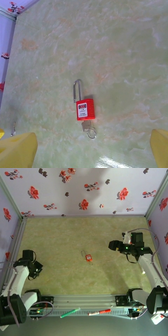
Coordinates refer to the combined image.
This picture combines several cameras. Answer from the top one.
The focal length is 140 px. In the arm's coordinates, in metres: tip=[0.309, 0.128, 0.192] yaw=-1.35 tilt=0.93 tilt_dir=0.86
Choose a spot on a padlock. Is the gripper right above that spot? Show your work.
Padlock: at (85, 109)
Going straight down, the gripper lands at: (160, 126)
Gap right in the image ≈ -0.144 m
Gap up in the image ≈ 0.038 m
Image right, in the arm's axes = (cos(yaw), sin(yaw)) = (cos(-1.35), sin(-1.35)) = (0.219, -0.976)
Image up, in the arm's axes = (-sin(yaw), cos(yaw)) = (0.976, 0.219)
Move = gap right * image right + gap up * image up = -0.144 * (0.219, -0.976) + 0.038 * (0.976, 0.219) = (0.006, 0.149) m
Goal = tip + move = (0.309, 0.128) + (0.006, 0.149) = (0.315, 0.277) m
Length of the move = sqrt(0.006^2 + 0.149^2) = 0.149 m
Lined up (within 0.02 m)? 0.149 >= 0.02, so no
